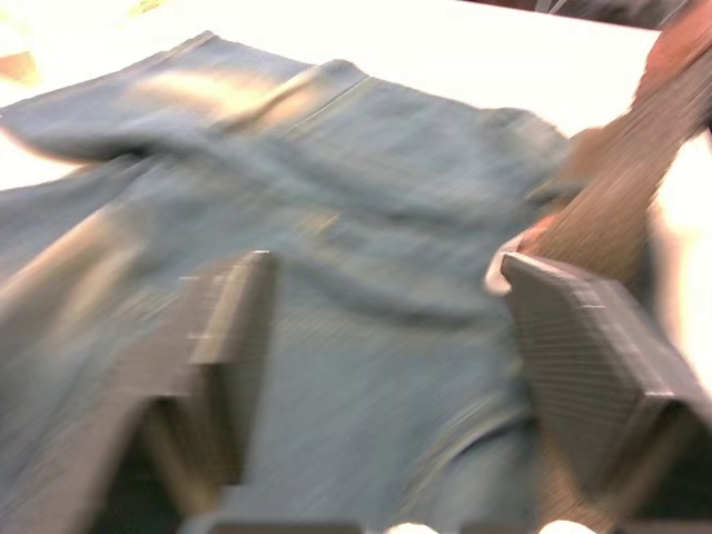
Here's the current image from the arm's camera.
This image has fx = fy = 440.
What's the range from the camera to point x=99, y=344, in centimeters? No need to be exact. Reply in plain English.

In this image, the depth of point x=99, y=344 is roughly 21 centimeters.

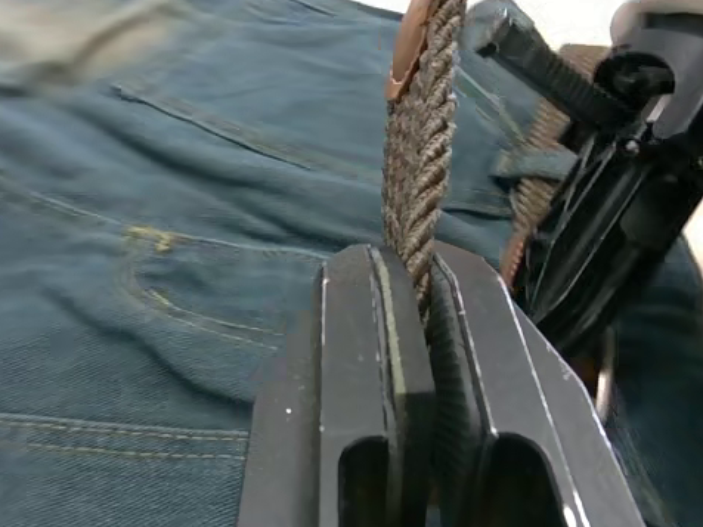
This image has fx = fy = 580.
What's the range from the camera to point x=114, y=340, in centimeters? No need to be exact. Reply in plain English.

In this image, the depth of point x=114, y=340 is roughly 19 centimeters.

